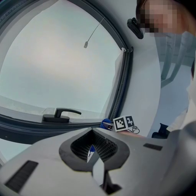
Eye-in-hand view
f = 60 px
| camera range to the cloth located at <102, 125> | 15 inches |
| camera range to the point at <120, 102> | 19 inches |
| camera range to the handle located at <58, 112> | 8 inches |
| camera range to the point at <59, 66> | 8 inches |
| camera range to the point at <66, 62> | 8 inches |
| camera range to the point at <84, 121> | 13 inches |
